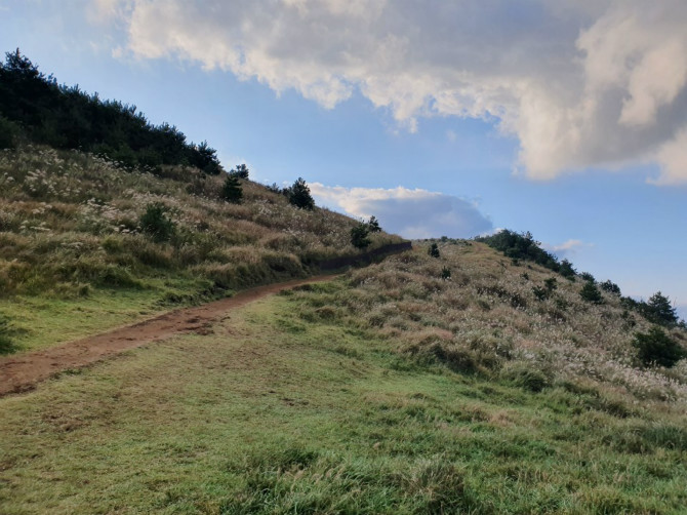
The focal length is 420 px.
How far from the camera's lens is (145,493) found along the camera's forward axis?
3582 mm

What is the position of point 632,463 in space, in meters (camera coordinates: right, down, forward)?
(4.09, 2.92, 5.93)

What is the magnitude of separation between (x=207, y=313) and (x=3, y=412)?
20.1 ft

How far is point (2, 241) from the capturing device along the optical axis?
33.8 ft

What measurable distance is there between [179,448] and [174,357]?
315 cm

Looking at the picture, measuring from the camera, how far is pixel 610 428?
7.50 m

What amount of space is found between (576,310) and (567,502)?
2365 cm

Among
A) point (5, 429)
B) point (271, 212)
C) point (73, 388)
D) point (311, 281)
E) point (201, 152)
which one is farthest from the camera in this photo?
point (201, 152)

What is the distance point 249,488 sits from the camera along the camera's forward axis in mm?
3730

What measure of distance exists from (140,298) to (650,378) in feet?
49.6

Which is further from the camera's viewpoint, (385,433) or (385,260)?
(385,260)

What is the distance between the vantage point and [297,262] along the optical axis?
18.8 metres

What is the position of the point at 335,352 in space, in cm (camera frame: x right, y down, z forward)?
(-19, 228, 1007)

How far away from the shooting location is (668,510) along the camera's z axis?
438 centimetres

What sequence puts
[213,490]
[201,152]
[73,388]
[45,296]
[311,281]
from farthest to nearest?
[201,152]
[311,281]
[45,296]
[73,388]
[213,490]

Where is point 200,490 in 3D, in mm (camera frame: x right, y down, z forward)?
(-1259, 2053, 3682)

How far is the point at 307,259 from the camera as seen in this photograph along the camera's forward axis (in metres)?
20.1

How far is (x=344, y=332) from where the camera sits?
11.8 metres

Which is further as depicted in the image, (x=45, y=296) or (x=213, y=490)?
(x=45, y=296)

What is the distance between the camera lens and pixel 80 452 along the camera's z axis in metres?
4.16

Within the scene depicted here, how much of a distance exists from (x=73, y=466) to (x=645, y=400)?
483 inches

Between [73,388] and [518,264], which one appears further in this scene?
[518,264]

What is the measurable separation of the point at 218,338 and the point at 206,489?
549cm
